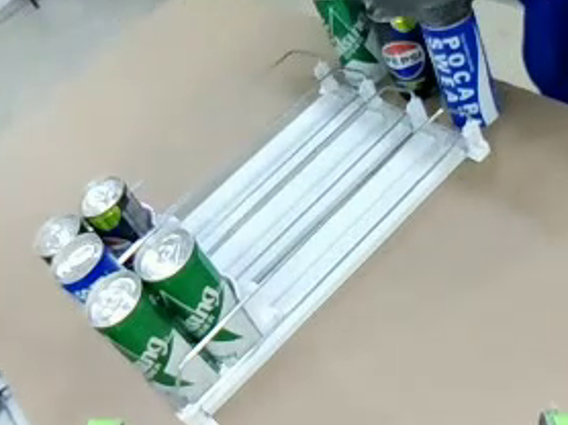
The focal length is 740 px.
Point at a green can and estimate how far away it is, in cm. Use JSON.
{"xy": [174, 266], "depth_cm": 54.2}
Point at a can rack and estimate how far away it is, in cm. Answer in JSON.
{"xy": [297, 215], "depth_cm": 73.4}
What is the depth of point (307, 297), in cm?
66.1
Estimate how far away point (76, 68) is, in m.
3.116
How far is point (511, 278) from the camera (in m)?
0.606
